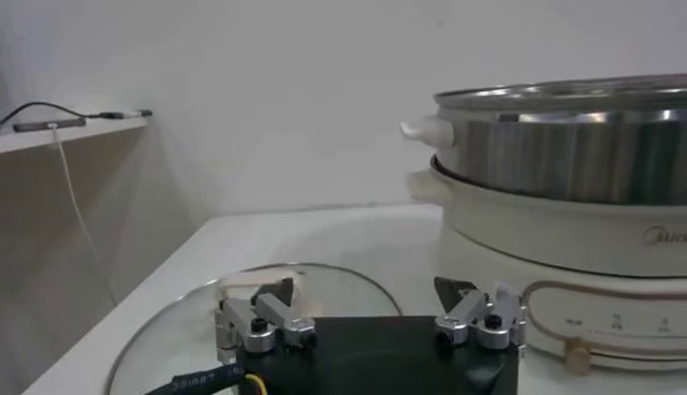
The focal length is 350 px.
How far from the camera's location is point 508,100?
265mm

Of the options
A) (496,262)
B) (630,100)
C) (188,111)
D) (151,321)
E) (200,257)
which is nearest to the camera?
(630,100)

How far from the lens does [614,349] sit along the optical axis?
0.271 metres

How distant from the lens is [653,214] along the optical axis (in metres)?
0.232

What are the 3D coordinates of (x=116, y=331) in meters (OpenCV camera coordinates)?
(-0.257, 0.145, 0.390)

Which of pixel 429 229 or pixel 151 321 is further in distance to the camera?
pixel 429 229

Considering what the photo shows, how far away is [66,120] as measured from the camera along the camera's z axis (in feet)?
1.640

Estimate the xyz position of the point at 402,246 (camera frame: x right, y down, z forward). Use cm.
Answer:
(8.3, 6.8, 53.2)

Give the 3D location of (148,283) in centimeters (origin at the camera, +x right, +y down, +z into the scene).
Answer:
(-27.5, 11.5, 48.5)

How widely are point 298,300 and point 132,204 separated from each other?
1.862ft

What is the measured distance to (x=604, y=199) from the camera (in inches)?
9.44

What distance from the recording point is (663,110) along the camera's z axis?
0.705 ft

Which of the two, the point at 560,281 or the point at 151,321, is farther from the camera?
the point at 151,321

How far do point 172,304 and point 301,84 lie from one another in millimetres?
423

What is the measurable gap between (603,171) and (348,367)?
217 mm

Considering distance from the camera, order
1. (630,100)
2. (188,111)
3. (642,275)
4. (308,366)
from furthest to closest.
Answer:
1. (188,111)
2. (642,275)
3. (630,100)
4. (308,366)

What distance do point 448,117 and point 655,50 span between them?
54.5 cm

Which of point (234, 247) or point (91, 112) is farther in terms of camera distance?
point (91, 112)

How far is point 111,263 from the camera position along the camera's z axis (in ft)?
2.559

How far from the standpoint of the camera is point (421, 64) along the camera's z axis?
2.048ft

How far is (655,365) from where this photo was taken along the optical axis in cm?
26.8

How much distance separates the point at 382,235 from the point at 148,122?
1.639 feet

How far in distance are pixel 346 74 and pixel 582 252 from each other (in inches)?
19.35
